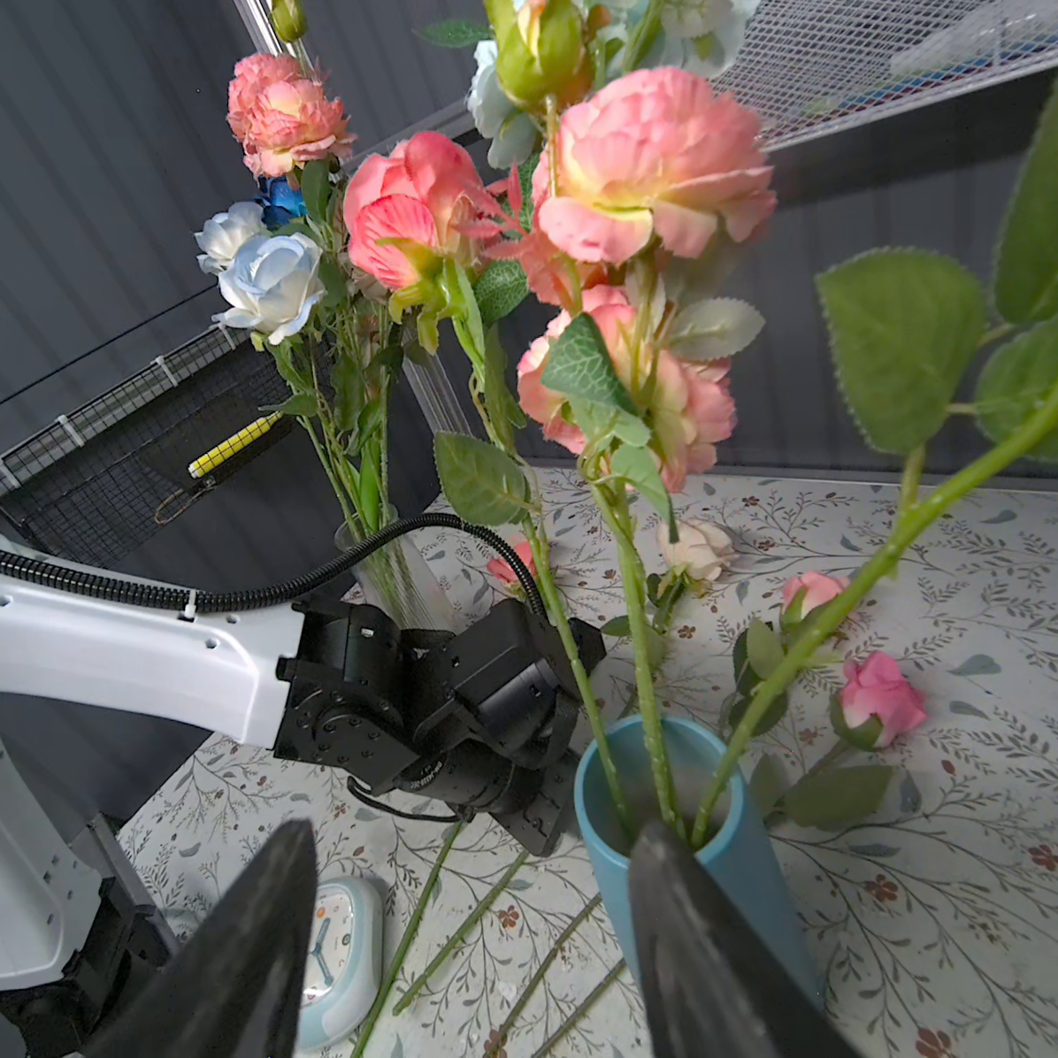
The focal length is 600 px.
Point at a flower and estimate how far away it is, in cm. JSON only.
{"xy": [272, 289], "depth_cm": 39.5}
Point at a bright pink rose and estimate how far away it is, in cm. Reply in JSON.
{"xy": [662, 164], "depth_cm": 16.2}
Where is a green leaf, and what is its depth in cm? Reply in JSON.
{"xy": [904, 303], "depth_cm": 11.6}
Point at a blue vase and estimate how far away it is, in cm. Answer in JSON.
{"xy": [739, 861], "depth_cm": 23.1}
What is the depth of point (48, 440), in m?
0.65
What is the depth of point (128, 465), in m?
0.71
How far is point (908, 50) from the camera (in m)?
0.41
